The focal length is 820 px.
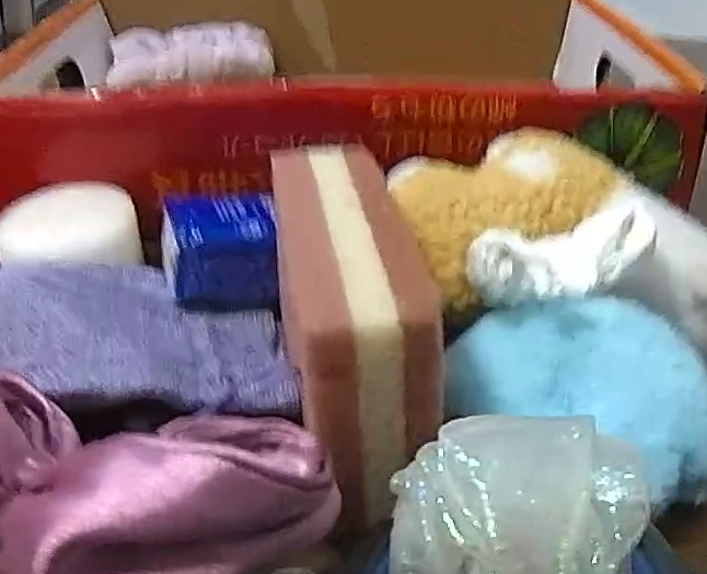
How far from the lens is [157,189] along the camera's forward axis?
0.339m

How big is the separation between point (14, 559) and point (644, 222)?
19.9cm

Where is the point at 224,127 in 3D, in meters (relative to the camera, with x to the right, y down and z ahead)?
(-0.054, -0.065, 0.327)

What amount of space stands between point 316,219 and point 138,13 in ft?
1.186

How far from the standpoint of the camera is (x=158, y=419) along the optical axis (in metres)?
0.226

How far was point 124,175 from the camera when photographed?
1.099 ft

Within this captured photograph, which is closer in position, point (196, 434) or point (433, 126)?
point (196, 434)

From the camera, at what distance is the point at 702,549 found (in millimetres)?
198

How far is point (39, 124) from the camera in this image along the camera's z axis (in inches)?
12.60

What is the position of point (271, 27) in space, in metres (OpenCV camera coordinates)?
(-0.058, -0.168, 0.516)

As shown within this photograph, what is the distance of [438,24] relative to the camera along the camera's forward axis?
0.518 metres

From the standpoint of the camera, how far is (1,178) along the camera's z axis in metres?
0.330

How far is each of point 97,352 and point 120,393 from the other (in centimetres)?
1.8

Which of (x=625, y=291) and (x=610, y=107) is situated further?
(x=610, y=107)

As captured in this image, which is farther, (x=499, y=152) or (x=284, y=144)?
(x=284, y=144)

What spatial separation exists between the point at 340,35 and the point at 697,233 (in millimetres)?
326

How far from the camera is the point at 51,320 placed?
0.785 feet
